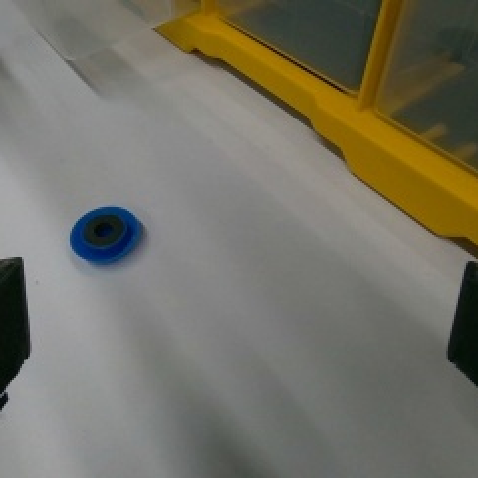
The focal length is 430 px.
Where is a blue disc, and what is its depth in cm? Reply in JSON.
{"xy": [106, 234], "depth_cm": 18.7}
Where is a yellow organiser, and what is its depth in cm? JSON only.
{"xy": [457, 90], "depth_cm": 16.0}
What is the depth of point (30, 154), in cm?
23.0
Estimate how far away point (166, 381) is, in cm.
14.9
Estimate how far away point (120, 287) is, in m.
0.174
